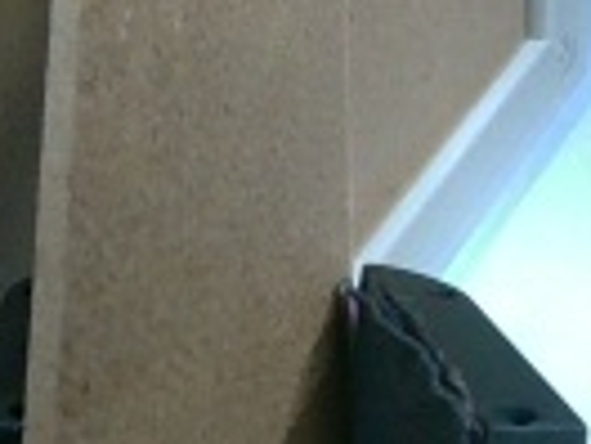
> Does the spot at [221, 24] sit beyond the 5 cm mark from the camera? Answer in JSON.
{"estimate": true}
> Along the camera's depth axis, how much farther is the spot at [467, 239] than the spot at [145, 423] (centimetres)? A rough figure will do. Answer in JSON.
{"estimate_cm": 14}
> please estimate depth for the stand at [190, 334]
Measure in centimetres. A rough figure will do. Answer in JSON.
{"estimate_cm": 8}
> Which of the two, the spot at [51, 302] or the spot at [382, 199], is further from the camera? Answer in JSON.
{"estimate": "spot at [382, 199]"}
> distance from camera to the spot at [127, 96] (centimetres)? A rough figure will do. Answer in JSON.
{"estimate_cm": 8}
